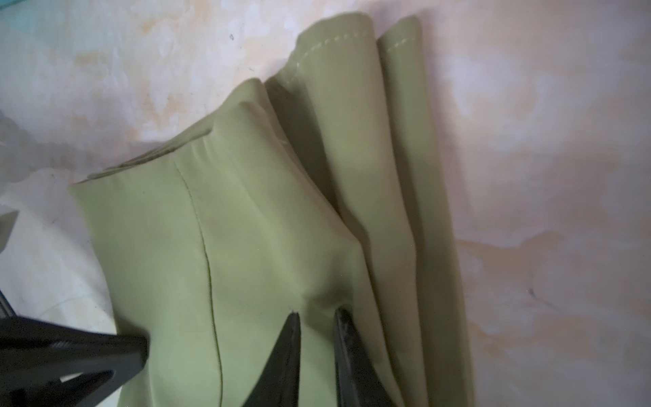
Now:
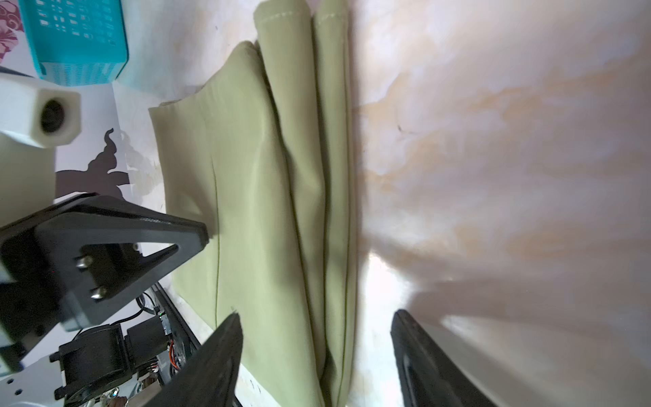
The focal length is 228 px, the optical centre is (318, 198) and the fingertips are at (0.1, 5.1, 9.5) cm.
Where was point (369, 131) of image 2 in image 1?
[479, 276]
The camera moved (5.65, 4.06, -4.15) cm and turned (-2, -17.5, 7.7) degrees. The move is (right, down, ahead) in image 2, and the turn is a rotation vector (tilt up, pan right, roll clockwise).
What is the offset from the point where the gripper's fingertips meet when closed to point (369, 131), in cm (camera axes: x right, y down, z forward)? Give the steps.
Match in image 1: (479, 276)
Lens distortion: small
Corrected for the turn = (479, 276) rotated by (2, 17.5, -7.7) degrees = (628, 258)
Parallax in x = 628 - 369 = 259 px
Pixels from centre = 628 - 318 = 310 px
Depth = (focal length * move right - pixels from centre * move ahead) / parallax = (228 * 5.65 - 310 * (-4.15)) / 259 = (1288.2 - (-1286.5)) / 259 = 2574.7 / 259 = 9.9 cm
Right of the camera: about 2.2 cm
Down from the camera: about -2.7 cm
Offset = (right, down, depth) - fingertips = (2.2, -2.7, 9.9) - (0.1, 5.1, 9.5) = (2.1, -7.8, 0.4) cm
Is that point where the fingertips would close? no
